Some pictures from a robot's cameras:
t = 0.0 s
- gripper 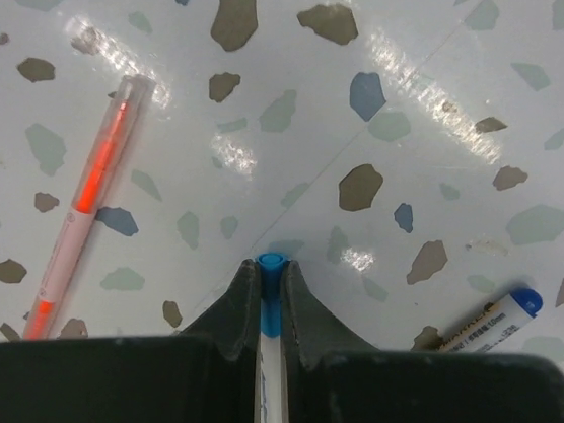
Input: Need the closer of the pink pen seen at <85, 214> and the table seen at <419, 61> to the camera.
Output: The table
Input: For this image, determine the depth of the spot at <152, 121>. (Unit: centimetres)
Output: Approximately 14.4 cm
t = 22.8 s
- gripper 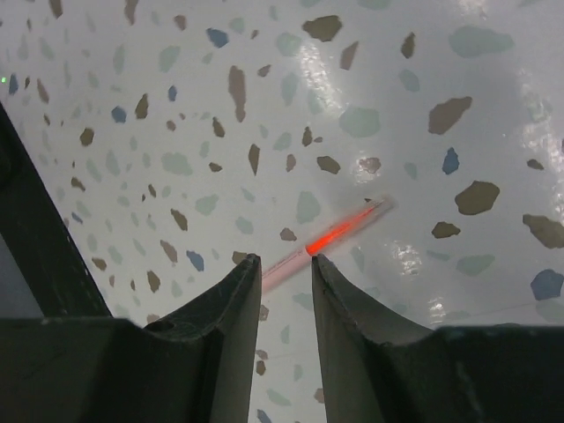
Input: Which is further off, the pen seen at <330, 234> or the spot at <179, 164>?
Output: The spot at <179, 164>
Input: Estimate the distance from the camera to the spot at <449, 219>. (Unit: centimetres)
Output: Approximately 16.7 cm
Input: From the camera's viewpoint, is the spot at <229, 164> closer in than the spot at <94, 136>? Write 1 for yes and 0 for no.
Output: 1
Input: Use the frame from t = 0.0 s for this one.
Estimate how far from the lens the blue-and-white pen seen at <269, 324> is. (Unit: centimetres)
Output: Approximately 15.5 cm
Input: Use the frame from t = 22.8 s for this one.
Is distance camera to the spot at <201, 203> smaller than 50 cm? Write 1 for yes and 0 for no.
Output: 1
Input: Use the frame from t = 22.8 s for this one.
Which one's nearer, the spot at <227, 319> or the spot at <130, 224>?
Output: The spot at <227, 319>
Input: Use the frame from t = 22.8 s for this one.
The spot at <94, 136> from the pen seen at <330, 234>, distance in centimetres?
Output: Approximately 20.7 cm
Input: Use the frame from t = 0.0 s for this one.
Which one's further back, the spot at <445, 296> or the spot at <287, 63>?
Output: The spot at <445, 296>
